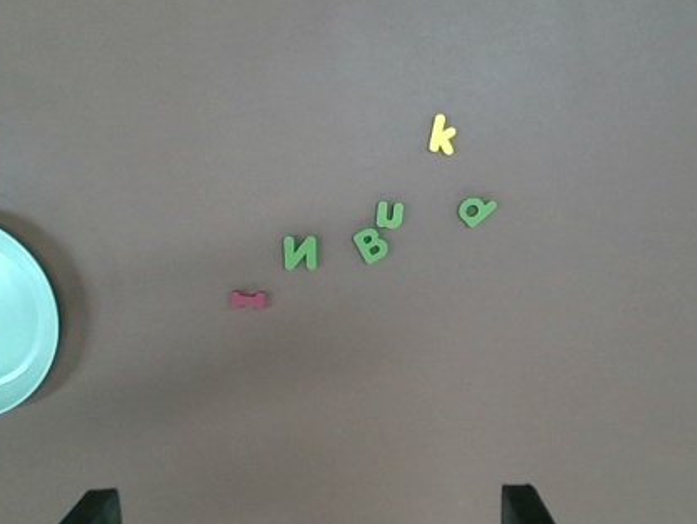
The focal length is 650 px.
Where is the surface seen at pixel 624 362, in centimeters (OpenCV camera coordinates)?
(26.8, 9.8, 62.1)

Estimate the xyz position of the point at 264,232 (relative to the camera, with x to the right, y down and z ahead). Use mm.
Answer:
(-79, -27, 605)

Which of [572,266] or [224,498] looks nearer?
[572,266]

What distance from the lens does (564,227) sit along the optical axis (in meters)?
0.599

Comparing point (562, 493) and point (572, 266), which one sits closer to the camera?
point (572, 266)

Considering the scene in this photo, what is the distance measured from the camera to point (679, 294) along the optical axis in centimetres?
60.9

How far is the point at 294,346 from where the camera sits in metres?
0.624

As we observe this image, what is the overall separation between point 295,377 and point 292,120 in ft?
0.801

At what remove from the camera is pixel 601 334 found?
2.023 feet

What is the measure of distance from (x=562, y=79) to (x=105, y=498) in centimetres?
54.4

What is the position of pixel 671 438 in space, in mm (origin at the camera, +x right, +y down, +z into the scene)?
(321, 175, 634)

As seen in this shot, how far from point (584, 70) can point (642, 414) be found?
13.23 inches

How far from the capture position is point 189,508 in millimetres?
656

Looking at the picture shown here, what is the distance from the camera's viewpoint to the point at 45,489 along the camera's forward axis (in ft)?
2.147

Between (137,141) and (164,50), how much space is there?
0.084 m

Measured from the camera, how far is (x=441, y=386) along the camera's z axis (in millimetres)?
629

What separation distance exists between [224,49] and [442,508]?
491 mm

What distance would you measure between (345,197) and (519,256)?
6.75 inches

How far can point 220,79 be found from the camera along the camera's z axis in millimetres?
581

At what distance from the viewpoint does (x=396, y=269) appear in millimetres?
609
